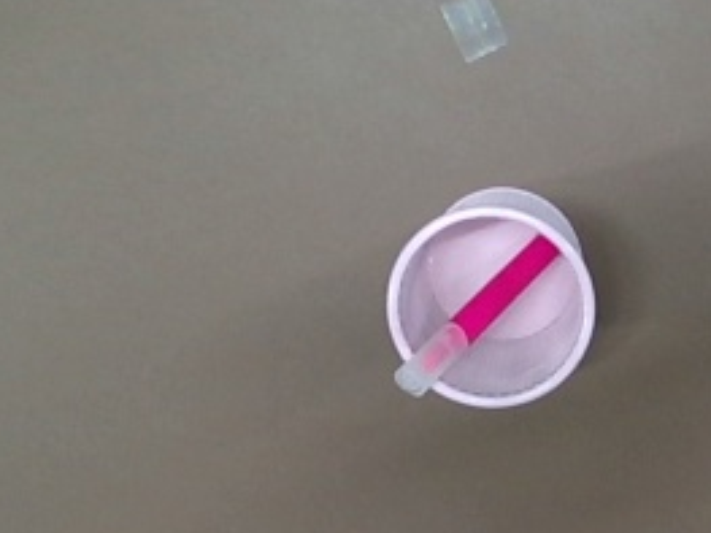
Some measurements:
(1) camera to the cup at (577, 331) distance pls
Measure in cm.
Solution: 45.6 cm
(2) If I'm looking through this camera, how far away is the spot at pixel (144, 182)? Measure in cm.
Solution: 56.7 cm
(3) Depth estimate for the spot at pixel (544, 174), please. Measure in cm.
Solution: 52.5 cm
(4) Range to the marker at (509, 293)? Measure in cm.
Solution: 48.2 cm
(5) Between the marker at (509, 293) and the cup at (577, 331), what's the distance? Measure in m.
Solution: 0.040 m
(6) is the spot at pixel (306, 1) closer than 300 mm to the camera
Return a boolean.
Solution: false
